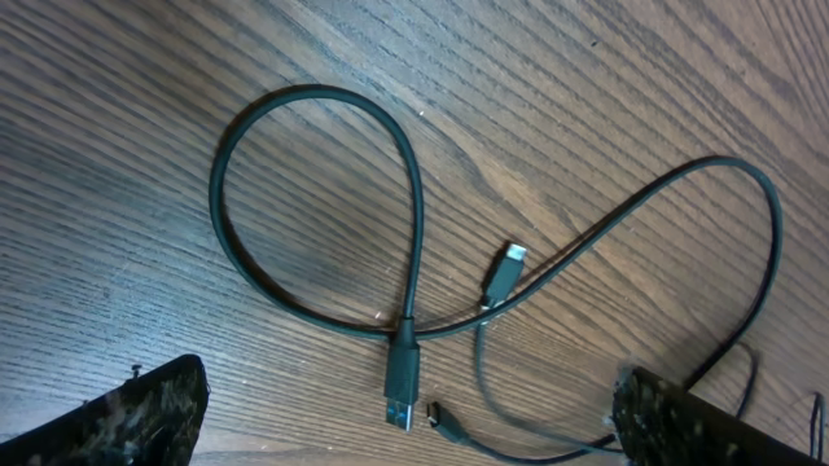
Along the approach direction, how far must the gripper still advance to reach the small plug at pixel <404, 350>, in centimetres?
Roughly 7.6 centimetres.

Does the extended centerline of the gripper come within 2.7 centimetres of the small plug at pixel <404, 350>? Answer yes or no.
No

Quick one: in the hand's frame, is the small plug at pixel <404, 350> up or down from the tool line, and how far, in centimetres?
5.8 centimetres down.

